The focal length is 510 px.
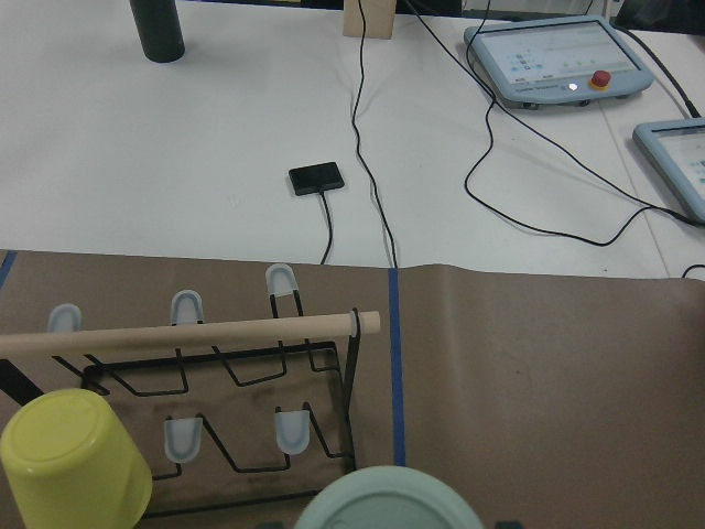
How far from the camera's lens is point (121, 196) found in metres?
0.72

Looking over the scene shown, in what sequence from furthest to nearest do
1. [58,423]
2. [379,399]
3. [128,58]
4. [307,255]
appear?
1. [128,58]
2. [307,255]
3. [379,399]
4. [58,423]

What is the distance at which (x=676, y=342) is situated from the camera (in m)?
0.53

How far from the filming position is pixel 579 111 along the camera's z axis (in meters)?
0.90

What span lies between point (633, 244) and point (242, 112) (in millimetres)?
633

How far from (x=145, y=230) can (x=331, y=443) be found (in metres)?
0.41

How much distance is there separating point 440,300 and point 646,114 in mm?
657

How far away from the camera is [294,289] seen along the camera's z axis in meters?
0.35

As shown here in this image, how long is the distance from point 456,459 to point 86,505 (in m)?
0.29

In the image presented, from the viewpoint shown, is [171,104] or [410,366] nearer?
[410,366]

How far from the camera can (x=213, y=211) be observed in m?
0.71

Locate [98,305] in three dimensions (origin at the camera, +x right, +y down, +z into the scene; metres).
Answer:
(-0.252, 0.039, 0.508)

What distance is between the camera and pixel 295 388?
473mm

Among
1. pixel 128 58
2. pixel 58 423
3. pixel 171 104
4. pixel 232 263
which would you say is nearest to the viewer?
pixel 58 423

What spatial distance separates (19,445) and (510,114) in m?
0.84

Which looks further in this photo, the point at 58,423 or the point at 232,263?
the point at 232,263

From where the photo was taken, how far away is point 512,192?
0.78 metres

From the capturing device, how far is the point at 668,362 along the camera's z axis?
0.52 m

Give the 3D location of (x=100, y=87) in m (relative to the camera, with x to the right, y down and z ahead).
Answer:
(-0.417, -0.297, 0.845)

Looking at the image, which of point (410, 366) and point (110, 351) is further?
point (410, 366)

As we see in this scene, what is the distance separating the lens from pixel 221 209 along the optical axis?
71.8 cm

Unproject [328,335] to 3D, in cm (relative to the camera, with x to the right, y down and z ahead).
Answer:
(-1.5, 4.3, 31.7)

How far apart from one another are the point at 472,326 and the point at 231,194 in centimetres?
40.0
